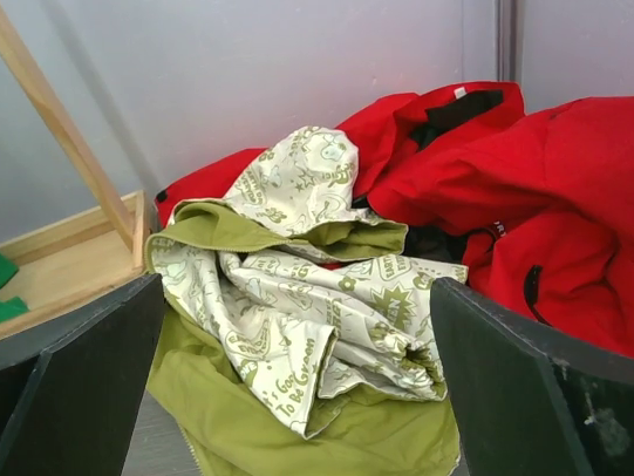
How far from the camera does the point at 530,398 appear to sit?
87mm

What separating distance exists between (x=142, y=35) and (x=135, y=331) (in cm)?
65.5

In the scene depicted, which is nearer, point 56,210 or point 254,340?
point 254,340

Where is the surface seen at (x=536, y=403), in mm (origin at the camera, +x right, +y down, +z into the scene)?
(40, 30, 85)

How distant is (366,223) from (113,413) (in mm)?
443

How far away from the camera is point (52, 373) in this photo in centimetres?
8.3

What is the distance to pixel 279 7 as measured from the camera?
0.65m

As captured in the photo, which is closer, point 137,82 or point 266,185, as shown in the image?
point 266,185

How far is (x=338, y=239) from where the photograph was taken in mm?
544

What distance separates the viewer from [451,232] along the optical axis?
0.54 metres

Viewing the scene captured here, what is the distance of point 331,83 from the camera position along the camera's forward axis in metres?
0.72

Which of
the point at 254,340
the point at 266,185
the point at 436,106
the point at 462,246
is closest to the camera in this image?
the point at 254,340

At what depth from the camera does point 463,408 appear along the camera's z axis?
12.2 cm

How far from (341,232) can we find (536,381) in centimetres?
46.2

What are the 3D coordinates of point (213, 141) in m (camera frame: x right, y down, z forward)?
(-0.174, -0.163, 0.770)

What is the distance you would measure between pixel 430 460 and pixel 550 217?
0.769 ft

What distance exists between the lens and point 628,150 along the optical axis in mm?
366

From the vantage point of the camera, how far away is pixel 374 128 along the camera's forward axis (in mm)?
626

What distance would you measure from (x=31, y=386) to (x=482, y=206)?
45.3 cm

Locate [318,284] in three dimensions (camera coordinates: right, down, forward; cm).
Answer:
(0.1, 4.6, 45.7)

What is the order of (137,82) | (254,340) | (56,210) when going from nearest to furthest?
(254,340)
(137,82)
(56,210)

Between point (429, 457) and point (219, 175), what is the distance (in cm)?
51.4

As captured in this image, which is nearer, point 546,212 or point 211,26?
point 546,212
